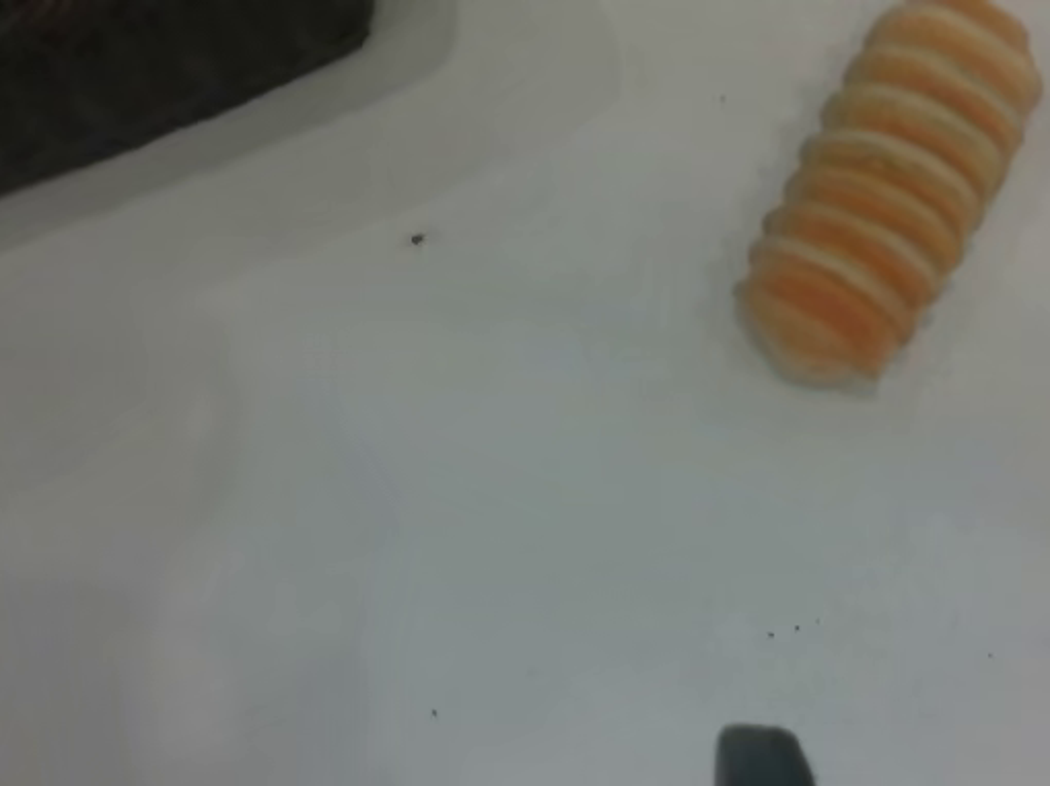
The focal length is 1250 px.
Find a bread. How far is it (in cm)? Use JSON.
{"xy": [892, 190], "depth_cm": 40.4}
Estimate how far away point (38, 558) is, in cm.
43.5
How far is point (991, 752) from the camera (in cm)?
38.9
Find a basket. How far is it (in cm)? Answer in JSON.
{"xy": [21, 91], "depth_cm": 42.7}
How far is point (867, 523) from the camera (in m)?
0.414
